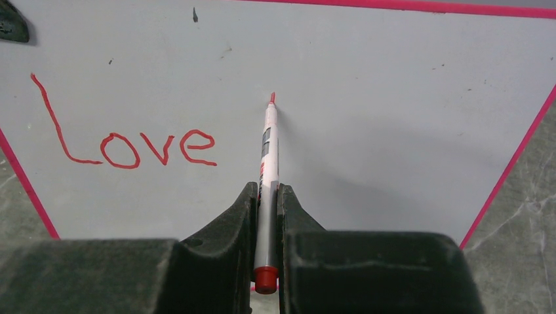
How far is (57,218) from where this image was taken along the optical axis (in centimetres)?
24.2

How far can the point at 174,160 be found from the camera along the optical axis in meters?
0.223

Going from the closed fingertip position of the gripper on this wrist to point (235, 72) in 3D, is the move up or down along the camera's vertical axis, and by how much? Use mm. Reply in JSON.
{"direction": "up", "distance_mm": 74}

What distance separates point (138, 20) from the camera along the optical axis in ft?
0.552

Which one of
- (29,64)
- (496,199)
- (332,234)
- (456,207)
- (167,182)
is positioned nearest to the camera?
(332,234)

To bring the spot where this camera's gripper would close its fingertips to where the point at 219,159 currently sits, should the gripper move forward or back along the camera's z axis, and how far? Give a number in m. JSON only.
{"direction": "forward", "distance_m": 0.078}

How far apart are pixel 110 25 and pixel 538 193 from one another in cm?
58.8

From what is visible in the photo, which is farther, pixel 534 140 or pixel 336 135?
pixel 534 140

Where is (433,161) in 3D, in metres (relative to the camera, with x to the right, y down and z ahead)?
(0.132, 0.005, 0.248)

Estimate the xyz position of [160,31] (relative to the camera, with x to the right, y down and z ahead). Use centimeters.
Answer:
(-7.5, -7.6, 17.2)

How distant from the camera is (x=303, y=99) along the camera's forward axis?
0.206 m

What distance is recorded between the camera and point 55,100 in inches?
7.44

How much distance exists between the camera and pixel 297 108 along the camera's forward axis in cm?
20.9

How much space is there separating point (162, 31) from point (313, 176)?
0.509 feet

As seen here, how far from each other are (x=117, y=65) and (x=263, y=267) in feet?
0.527

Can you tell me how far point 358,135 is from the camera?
0.743 feet

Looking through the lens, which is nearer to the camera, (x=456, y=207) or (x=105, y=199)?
(x=105, y=199)

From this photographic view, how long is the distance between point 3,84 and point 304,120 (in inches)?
7.82

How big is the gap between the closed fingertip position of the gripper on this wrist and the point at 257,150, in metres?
0.081

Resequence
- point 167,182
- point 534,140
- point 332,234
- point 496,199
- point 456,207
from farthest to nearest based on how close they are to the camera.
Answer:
point 534,140, point 496,199, point 456,207, point 167,182, point 332,234

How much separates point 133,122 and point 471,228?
1.130 ft

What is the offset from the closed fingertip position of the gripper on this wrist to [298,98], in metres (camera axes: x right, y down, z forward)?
(0.017, -0.060, 0.055)

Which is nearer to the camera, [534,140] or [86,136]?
[86,136]

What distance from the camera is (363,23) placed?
0.591 feet

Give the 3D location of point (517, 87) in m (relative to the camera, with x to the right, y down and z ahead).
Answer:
(0.179, -0.052, 0.215)

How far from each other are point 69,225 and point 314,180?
0.219 meters

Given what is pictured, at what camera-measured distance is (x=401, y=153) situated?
9.44 inches
